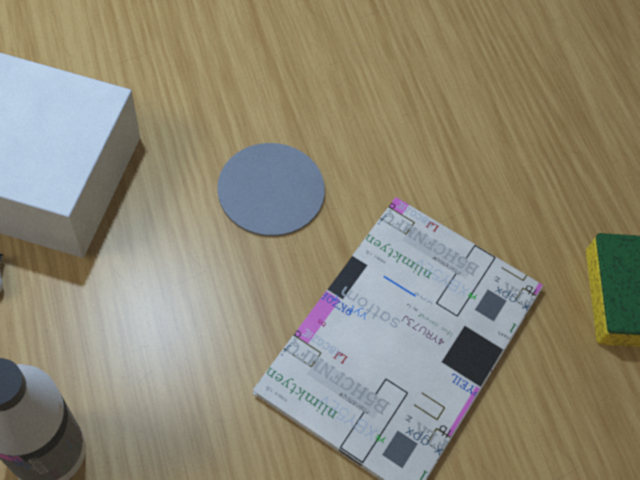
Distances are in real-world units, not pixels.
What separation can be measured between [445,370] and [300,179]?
0.216 meters

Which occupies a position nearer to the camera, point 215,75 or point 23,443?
point 23,443

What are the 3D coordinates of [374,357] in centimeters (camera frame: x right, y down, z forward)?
(4.4, 9.6, 73.3)

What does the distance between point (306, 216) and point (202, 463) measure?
0.232 metres

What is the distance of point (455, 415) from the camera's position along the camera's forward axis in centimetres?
71.5

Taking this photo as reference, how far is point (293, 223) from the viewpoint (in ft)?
2.598

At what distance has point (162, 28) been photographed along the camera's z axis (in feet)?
2.915

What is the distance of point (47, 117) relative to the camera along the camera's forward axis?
744 mm

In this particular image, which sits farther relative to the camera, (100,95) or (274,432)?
(100,95)

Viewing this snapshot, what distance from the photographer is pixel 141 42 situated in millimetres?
878

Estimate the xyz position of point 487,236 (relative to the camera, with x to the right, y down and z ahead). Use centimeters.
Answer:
(14.9, -0.3, 80.5)

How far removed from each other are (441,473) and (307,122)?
1.127ft

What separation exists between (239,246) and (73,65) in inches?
9.87

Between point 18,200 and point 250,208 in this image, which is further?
point 250,208

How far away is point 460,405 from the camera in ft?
2.361

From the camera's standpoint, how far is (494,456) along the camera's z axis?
2.334 ft

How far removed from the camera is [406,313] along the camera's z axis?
29.68 inches
